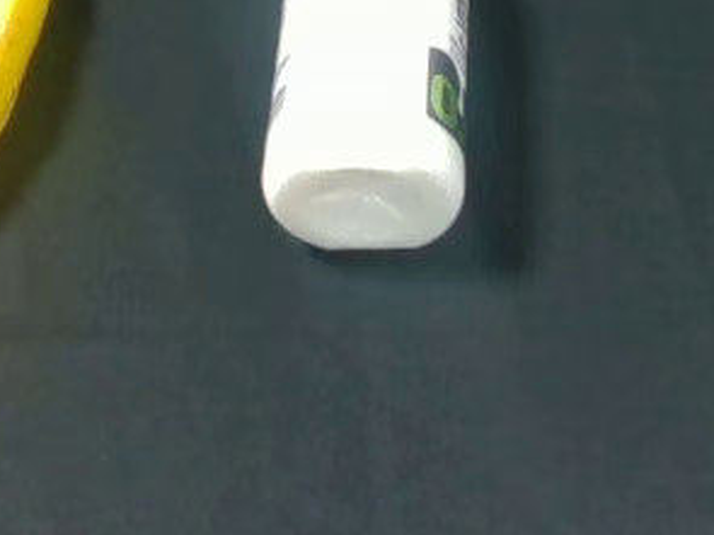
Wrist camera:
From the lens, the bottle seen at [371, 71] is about 419 mm away.
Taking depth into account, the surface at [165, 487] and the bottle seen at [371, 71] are 127 mm apart.
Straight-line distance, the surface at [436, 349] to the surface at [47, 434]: 110 mm.
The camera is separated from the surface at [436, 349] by 429 mm.
